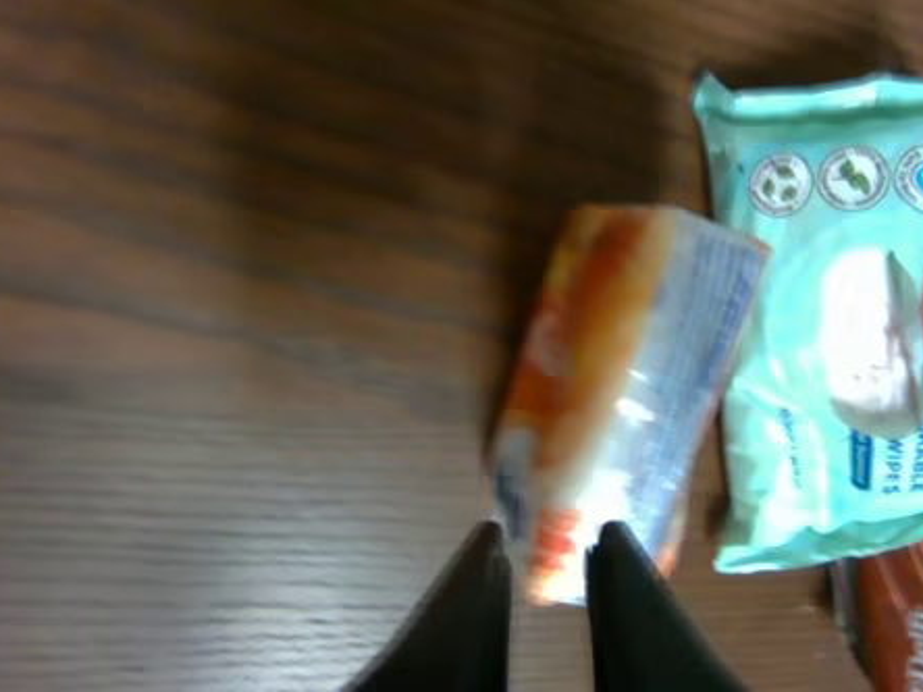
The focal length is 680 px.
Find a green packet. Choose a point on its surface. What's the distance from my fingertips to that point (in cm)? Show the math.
Where the fingertips would meet: at (541, 558), depth: about 9.5 cm
Green packet: at (872, 169), depth: about 14.2 cm
Forward = object depth - fingertip depth = 14.2 - 9.5 = 4.7 cm
Right of the fingertips: about 6.9 cm
Down from the fingertips: about -6.5 cm
Distance = sqrt(forward^2 + right^2 + down^2) = sqrt(4.7^2 + 6.9^2 + (-6.5)^2) = 10.6 cm
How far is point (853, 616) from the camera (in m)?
0.19
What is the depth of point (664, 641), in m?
0.06
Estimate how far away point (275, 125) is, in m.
0.14
